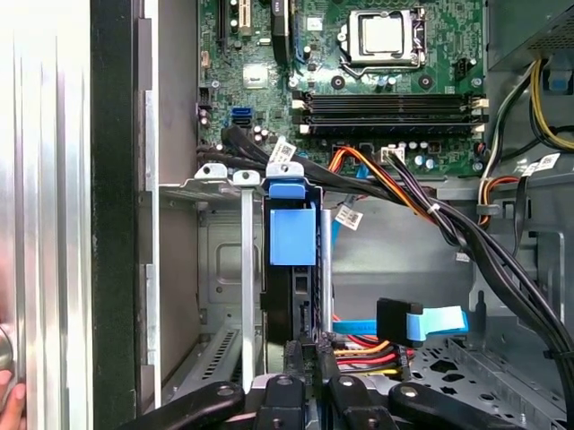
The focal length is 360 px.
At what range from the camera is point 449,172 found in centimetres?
30.5

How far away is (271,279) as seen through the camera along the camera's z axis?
16.8cm

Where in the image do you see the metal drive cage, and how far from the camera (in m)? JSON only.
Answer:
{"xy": [216, 183], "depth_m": 0.176}

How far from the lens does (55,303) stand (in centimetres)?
32.6

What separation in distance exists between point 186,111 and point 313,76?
11.2cm

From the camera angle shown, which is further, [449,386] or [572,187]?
[449,386]

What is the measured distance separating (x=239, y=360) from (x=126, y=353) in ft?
0.361

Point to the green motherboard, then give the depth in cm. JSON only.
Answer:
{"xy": [359, 81], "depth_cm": 30.4}

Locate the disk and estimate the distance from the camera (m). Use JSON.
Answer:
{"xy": [292, 235], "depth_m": 0.164}

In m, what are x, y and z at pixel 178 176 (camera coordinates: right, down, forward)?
(-0.075, -0.030, 0.243)

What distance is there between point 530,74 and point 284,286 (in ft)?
0.920

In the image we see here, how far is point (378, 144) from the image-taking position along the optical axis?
298 millimetres

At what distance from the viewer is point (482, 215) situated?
28.4 cm

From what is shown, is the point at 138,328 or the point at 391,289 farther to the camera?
the point at 391,289

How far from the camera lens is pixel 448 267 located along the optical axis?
1.055ft

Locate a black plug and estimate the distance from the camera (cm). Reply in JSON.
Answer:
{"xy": [393, 322], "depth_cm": 12.5}

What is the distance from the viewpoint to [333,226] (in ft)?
0.870

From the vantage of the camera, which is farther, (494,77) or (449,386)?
(494,77)

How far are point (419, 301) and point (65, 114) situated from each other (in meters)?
0.368

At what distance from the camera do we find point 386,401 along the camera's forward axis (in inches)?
4.19

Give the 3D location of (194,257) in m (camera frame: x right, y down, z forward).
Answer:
(-0.080, 0.033, 0.304)
